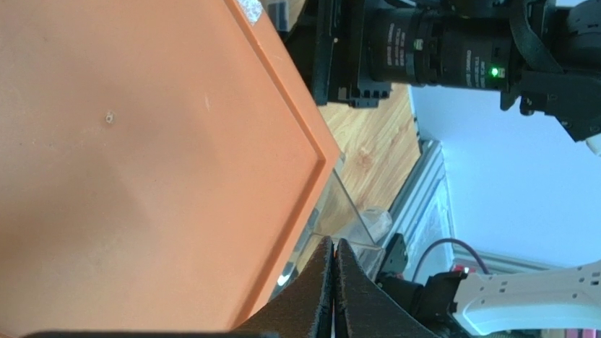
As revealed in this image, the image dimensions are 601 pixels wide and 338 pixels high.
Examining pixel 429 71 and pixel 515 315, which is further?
pixel 515 315

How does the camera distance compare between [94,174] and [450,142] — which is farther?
[450,142]

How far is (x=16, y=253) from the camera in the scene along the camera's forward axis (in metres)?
0.133

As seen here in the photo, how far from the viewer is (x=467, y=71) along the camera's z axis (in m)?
0.318

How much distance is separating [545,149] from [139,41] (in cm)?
70.0

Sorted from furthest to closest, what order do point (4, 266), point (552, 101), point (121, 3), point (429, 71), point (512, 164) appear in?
point (512, 164) > point (429, 71) > point (552, 101) > point (121, 3) > point (4, 266)

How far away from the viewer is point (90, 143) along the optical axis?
0.487 ft

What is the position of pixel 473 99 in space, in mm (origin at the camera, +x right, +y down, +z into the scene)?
(270, -108, 714)

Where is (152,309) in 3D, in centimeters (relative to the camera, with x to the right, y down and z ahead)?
(-5.4, 5.1, 17.3)

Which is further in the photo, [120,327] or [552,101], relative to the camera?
[552,101]

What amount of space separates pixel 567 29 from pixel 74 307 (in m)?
0.299

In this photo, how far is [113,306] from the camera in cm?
16.0

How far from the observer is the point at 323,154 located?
0.814ft

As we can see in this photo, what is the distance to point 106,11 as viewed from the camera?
149 mm

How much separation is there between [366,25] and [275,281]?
0.205 m

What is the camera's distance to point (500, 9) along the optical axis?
283 mm

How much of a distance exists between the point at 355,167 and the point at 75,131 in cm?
46.5

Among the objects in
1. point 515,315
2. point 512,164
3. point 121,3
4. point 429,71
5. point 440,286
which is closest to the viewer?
point 121,3

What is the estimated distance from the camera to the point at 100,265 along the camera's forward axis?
15.4 centimetres

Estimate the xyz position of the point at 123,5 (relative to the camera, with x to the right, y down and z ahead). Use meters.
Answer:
(-0.055, -0.051, 0.153)

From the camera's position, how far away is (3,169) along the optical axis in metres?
0.130

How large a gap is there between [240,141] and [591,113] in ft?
0.728

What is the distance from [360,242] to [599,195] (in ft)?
1.341
